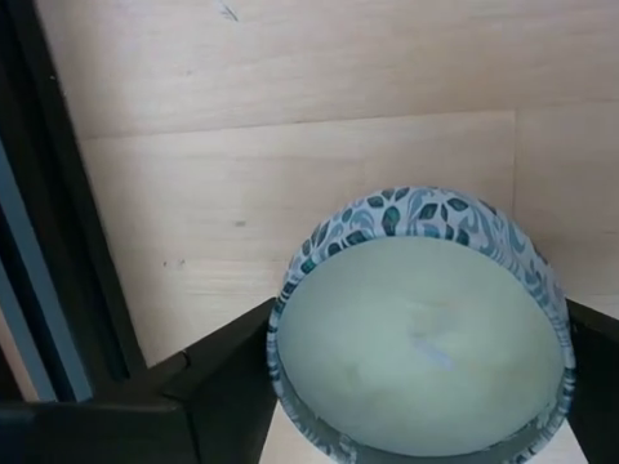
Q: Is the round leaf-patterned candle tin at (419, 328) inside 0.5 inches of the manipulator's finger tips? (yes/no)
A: No.
